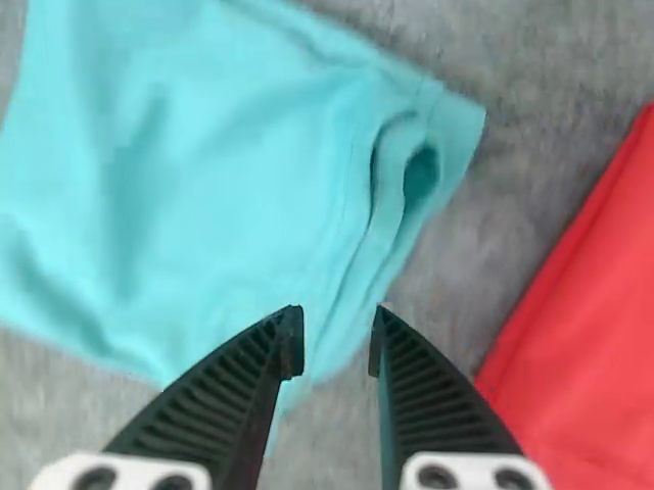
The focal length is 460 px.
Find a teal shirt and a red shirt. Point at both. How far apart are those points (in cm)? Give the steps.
Teal shirt: at (185, 174), depth ≈ 19.8 cm
Red shirt: at (588, 348), depth ≈ 19.4 cm
Offset in the image plane ≈ 18.6 cm
Depth offset = 19.8 - 19.4 = 0.4 cm
Distance = sqrt(offset in the image plane^2 + depth offset^2) = sqrt(18.6^2 + 0.4^2) = 18.6 cm
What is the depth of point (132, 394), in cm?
22.4
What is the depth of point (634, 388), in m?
0.198
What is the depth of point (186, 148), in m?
0.195
